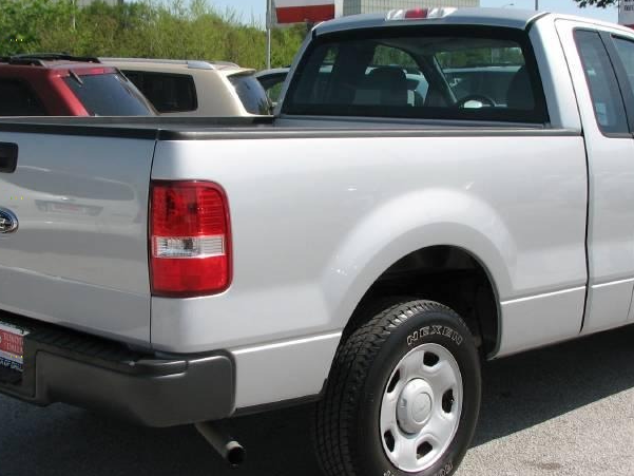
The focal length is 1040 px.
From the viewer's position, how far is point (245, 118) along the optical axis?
241 inches

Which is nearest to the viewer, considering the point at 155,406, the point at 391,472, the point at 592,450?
the point at 155,406

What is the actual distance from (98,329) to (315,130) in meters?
1.01

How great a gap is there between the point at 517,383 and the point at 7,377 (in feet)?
10.1

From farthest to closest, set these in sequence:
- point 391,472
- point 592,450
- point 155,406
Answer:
1. point 592,450
2. point 391,472
3. point 155,406

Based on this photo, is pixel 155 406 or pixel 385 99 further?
pixel 385 99

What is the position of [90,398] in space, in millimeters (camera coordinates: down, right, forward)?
(528, -747, 3449)

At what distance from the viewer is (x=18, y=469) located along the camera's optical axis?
4.57m

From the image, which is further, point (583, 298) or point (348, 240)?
point (583, 298)

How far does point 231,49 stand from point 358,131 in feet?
117

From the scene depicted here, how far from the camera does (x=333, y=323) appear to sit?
3.70m

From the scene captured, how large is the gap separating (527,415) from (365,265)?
77.9 inches

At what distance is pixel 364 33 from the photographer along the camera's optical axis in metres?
5.54

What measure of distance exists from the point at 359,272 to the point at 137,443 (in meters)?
1.72

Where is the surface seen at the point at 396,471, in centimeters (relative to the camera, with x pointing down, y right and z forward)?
(89, 30, 397)

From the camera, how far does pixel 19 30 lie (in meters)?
35.4

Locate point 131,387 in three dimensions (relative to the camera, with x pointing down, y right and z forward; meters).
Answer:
(0.47, -0.59, 3.31)

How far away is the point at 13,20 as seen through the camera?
1403 inches

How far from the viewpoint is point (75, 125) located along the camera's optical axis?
3860 millimetres

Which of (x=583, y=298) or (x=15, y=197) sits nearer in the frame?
(x=15, y=197)

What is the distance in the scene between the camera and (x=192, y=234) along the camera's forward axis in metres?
3.28

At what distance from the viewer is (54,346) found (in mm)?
3555

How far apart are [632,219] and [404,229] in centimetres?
168
